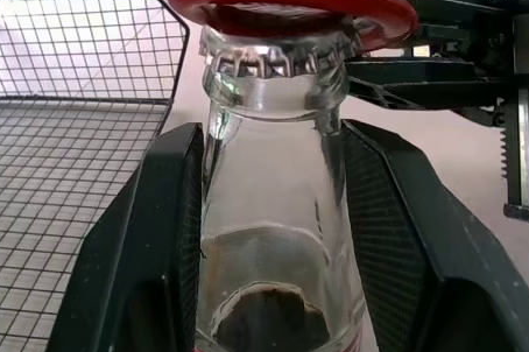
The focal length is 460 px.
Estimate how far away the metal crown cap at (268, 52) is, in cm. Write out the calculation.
Real size ≈ 3.0 cm
Endpoints: (199, 52), (355, 54)
Size in the image = √((355 − 199)² + (54 − 52)²) = 156 px
Distance = focal length × real size ÷ size in the image = 460 × 3.0 ÷ 156 = 8.8 cm
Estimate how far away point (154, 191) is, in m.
0.077
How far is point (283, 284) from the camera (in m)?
0.103
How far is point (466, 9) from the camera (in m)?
0.145
